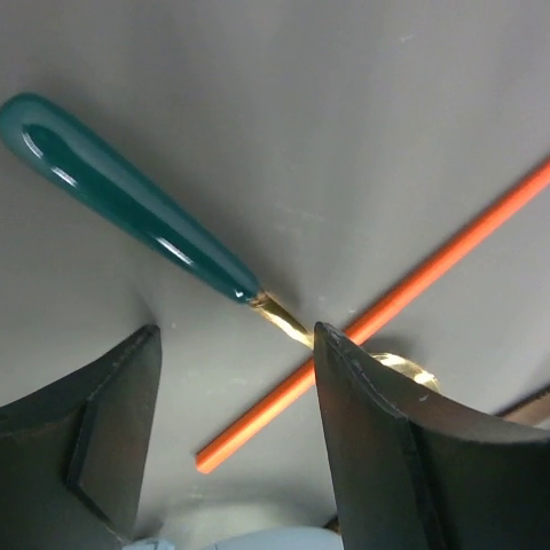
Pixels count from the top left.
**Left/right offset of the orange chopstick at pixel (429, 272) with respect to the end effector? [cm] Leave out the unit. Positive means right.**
6.8

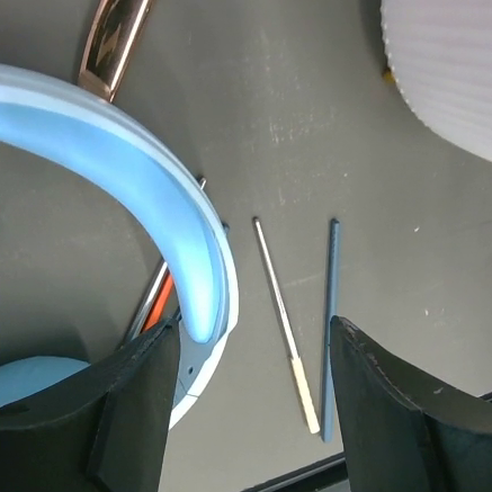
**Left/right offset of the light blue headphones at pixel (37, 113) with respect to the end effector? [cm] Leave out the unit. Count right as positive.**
-6.7

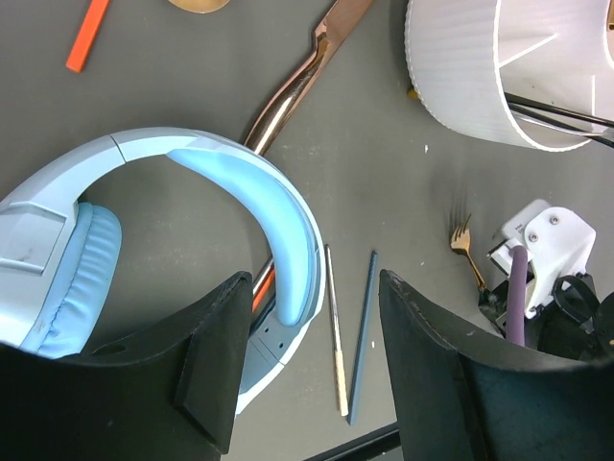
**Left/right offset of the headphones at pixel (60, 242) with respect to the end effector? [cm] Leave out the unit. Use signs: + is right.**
-10.7

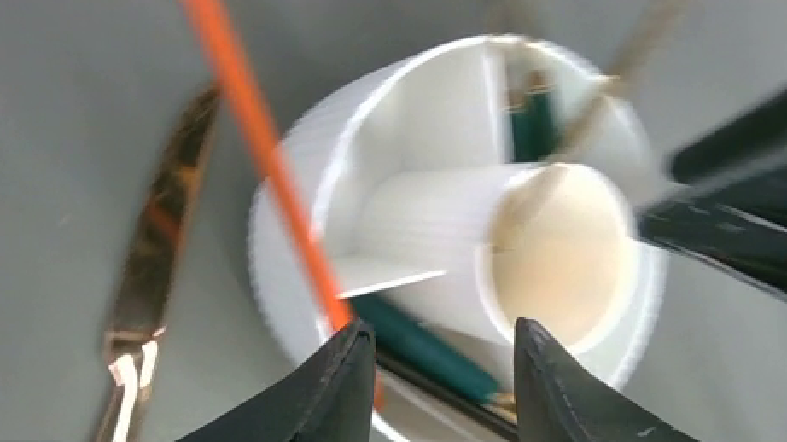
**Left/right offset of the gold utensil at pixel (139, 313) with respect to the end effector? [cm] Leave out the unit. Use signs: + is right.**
-11.7

